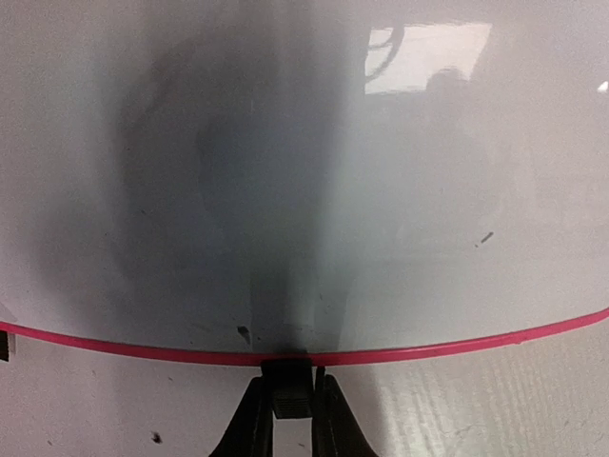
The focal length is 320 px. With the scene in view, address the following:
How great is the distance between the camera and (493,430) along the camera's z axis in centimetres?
9.7

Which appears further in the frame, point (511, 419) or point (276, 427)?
point (511, 419)

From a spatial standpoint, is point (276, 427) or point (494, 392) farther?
point (494, 392)

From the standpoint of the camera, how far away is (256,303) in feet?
0.335

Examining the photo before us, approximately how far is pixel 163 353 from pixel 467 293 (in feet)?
0.386

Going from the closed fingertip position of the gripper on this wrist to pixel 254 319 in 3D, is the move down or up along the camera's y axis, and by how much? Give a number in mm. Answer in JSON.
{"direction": "up", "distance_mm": 19}

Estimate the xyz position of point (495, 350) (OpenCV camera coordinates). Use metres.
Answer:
(0.080, 0.052, 0.107)

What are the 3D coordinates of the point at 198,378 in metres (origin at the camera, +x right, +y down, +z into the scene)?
(-0.039, 0.062, 0.114)

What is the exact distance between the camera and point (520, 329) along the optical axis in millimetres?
108

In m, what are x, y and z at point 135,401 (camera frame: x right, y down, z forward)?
(-0.069, 0.076, 0.113)

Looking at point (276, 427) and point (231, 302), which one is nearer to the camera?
point (276, 427)

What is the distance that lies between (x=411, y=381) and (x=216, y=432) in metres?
0.079

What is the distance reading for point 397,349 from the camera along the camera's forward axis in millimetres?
111

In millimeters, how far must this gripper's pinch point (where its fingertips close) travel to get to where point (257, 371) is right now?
24

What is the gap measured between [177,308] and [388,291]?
7.2 centimetres

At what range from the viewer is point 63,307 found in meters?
0.112

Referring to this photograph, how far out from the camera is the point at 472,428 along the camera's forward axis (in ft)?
0.322

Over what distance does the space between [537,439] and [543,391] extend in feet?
0.074

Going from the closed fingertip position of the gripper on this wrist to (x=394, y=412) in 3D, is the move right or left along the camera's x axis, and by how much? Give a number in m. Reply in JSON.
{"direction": "right", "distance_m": 0.037}

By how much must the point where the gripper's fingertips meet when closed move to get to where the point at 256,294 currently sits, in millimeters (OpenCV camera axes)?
(-13, -29, 7)

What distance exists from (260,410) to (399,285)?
56mm

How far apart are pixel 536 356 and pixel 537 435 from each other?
3.7 centimetres

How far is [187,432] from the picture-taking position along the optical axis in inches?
4.24

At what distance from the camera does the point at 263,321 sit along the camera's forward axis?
106 mm

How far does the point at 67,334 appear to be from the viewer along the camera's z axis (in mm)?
119
